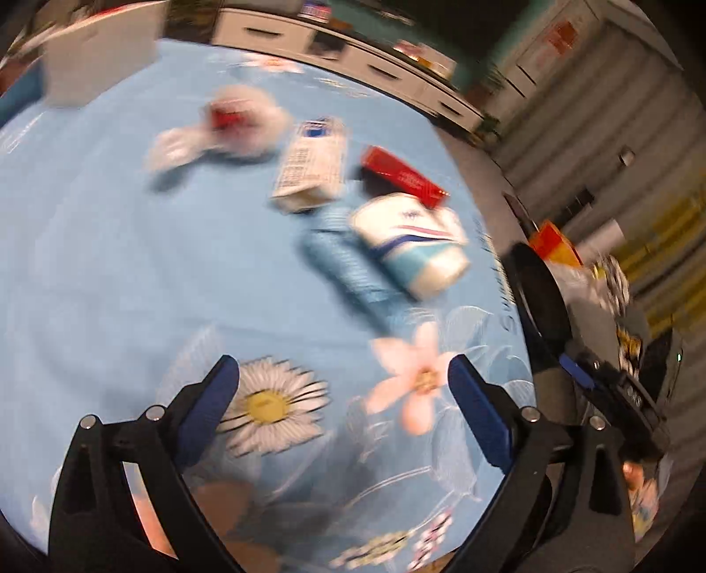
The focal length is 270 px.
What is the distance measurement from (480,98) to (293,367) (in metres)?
2.50

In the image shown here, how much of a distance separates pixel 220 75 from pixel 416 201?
339mm

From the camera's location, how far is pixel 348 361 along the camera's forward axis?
0.17m

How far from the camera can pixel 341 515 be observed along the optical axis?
119 millimetres

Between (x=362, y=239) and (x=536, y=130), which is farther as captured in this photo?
(x=536, y=130)

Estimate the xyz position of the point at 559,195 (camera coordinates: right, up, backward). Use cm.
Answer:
(177.4, 72.3, -158.6)

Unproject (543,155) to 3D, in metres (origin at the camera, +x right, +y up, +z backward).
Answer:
(1.771, 1.122, -1.683)

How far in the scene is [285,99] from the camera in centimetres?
29.8

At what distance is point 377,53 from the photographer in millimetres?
1255

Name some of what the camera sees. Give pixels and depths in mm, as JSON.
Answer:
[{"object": "tabletop", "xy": [110, 265], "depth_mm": 127}]

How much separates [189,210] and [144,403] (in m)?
0.13

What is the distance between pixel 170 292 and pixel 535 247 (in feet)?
4.77

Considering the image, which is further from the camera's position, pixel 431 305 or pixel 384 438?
pixel 431 305

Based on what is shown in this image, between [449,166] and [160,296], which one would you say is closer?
[160,296]

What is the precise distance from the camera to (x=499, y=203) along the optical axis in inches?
64.24

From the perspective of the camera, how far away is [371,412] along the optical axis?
16.1 cm

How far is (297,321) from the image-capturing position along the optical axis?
6.66 inches

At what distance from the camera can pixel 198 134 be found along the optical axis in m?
0.17
